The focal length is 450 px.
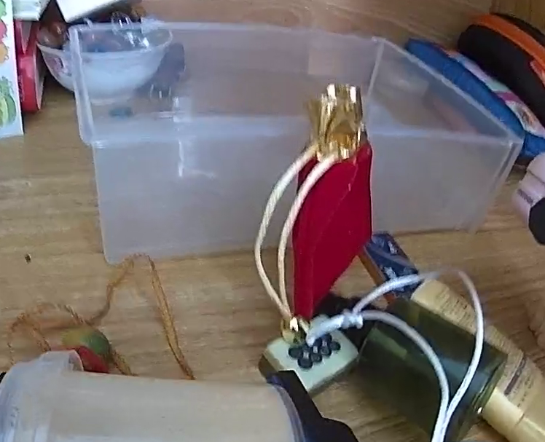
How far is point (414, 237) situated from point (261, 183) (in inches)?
5.02

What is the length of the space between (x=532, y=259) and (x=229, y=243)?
0.239 metres

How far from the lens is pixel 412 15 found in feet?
1.545

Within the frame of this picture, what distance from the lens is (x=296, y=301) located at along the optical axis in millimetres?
180

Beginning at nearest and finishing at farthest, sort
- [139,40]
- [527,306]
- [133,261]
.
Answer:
[133,261] < [527,306] < [139,40]

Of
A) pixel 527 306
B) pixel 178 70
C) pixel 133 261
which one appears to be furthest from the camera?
pixel 178 70

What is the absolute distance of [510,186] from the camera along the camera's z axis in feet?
1.284

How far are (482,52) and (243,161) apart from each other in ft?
1.298

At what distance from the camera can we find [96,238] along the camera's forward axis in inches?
8.52

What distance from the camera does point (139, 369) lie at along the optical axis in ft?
0.544

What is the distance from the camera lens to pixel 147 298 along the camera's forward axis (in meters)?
0.195

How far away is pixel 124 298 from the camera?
192 millimetres

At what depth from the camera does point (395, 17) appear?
46.6 cm

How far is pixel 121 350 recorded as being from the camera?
6.69 inches

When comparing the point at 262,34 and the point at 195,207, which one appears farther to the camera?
the point at 262,34

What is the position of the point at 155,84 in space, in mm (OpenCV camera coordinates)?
(-83, -103, 317)

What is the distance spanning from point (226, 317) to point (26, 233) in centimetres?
11.3

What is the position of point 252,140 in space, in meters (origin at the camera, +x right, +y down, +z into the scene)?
(-0.007, -0.033, 0.183)

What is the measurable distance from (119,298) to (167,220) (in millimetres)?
42

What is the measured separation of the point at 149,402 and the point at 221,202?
128 mm

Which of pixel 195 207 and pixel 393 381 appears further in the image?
pixel 195 207

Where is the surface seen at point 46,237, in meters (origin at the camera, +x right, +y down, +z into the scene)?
(-0.115, 0.007, 0.209)

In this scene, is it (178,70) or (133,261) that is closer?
(133,261)
